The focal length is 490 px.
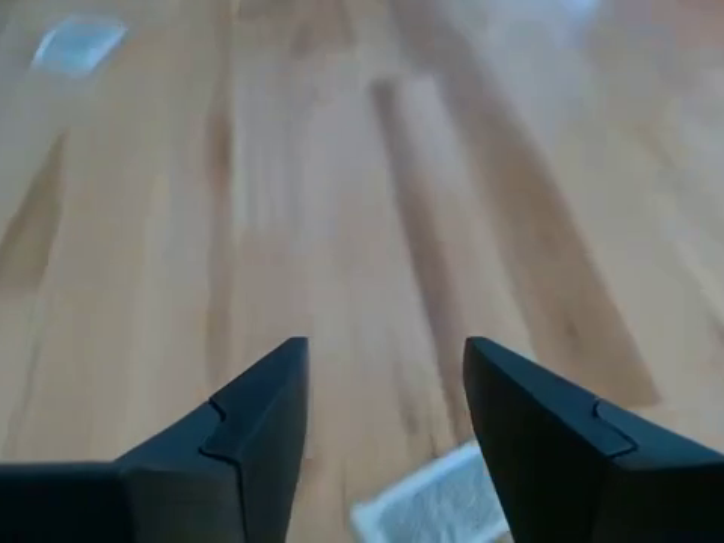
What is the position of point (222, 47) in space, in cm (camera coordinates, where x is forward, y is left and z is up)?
(34.3, 9.9, 15.9)

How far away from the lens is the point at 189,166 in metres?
0.28

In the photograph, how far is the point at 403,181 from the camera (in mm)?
270

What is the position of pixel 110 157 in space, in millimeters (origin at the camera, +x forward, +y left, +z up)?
(282, 148, 67)

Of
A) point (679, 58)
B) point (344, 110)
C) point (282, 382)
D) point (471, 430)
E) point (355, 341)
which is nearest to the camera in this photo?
point (282, 382)

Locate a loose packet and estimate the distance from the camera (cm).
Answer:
(436, 506), 17.8 cm

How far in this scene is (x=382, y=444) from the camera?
0.19 metres

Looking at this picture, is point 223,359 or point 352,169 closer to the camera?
point 223,359

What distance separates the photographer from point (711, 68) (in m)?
0.32

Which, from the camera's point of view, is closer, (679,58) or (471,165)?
(471,165)

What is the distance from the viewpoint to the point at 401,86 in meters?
0.32

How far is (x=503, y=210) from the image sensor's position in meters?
0.26

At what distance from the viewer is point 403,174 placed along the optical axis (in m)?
0.27

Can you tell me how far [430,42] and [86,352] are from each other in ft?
0.95

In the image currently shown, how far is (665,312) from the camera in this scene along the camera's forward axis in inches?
8.77

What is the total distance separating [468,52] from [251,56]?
0.15m

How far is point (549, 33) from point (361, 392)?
293mm

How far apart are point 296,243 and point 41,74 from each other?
23.8cm
